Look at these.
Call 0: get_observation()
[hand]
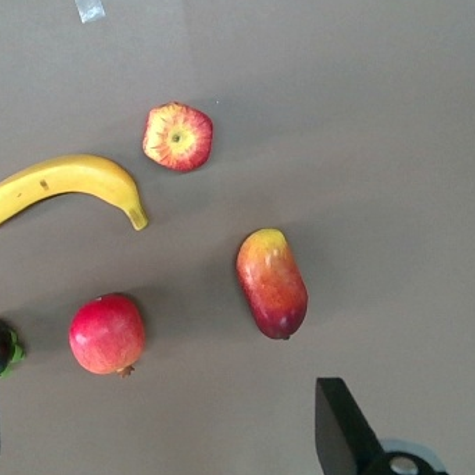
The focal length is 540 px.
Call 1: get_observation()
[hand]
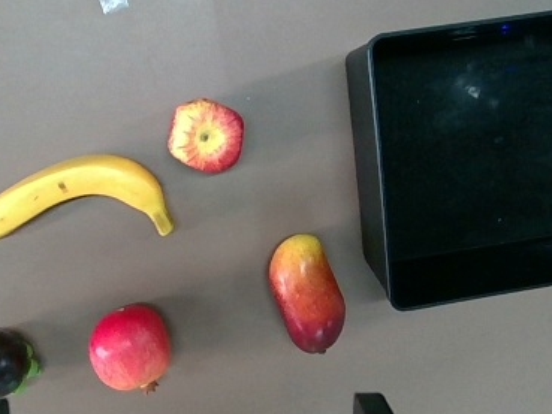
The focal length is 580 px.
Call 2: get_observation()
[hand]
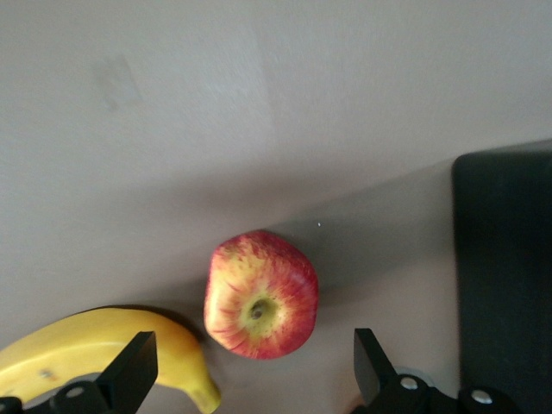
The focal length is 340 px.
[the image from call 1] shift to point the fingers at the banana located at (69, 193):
0.131 meters left, then 0.025 meters up
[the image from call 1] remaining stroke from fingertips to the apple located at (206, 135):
0.349 meters
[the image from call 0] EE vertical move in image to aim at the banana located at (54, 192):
Up
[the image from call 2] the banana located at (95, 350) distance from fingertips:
0.116 meters
